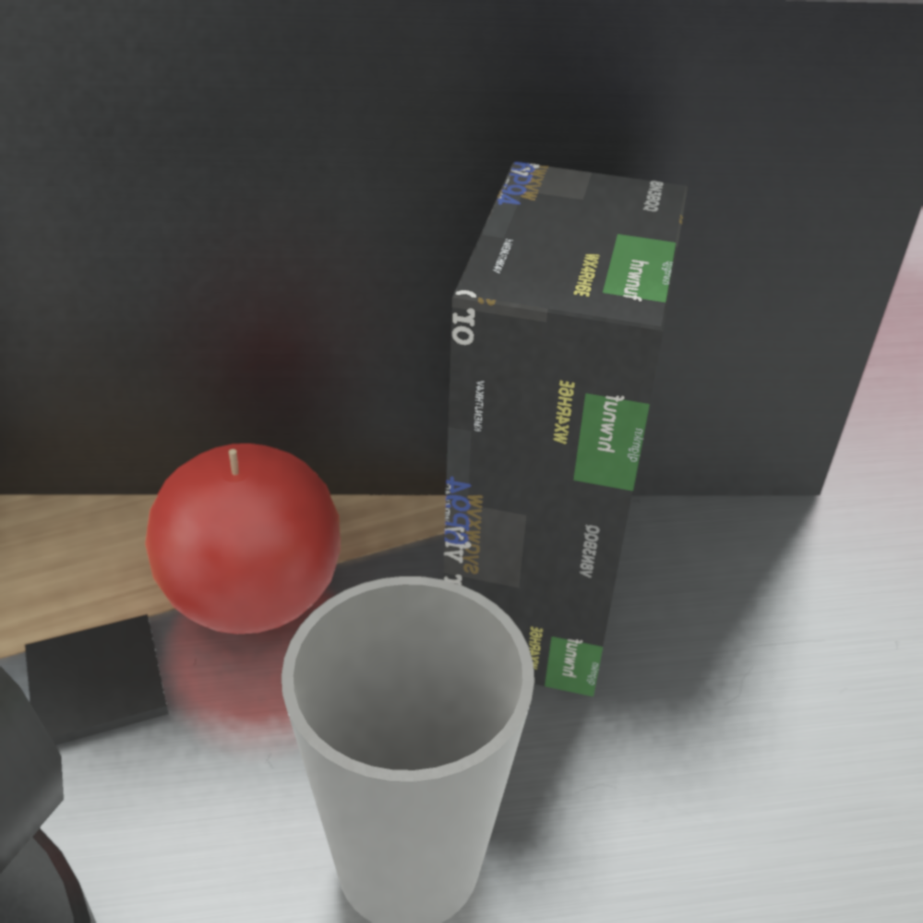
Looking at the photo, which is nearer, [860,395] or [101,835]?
[101,835]

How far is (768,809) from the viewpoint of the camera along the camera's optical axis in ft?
1.22

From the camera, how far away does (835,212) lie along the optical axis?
395mm

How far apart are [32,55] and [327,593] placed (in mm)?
225

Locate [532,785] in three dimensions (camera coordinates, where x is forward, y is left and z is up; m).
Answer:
(0.375, -0.025, -0.114)

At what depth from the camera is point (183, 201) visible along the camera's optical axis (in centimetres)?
38.3

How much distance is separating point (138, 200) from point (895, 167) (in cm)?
27.3

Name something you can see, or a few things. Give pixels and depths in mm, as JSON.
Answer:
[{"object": "tile", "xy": [95, 679], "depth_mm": 397}]

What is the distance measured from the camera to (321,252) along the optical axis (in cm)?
39.9

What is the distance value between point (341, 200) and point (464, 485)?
0.387ft

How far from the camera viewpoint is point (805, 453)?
1.558 feet

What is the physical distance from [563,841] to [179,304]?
243mm

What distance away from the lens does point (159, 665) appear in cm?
40.9

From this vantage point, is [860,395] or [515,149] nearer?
[515,149]

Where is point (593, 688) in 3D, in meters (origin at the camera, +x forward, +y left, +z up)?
(0.399, -0.050, -0.085)

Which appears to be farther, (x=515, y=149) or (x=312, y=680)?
(x=515, y=149)

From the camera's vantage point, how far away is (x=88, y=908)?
12.12 inches

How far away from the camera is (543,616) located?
380 millimetres
